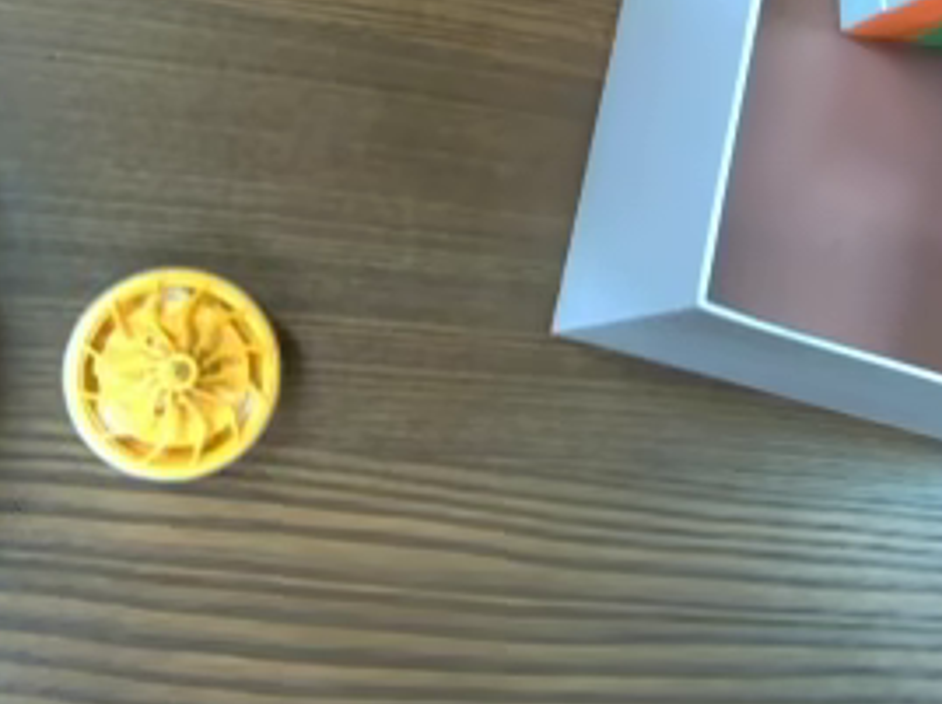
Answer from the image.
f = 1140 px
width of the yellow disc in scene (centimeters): 5.0
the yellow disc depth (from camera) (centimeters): 27.2
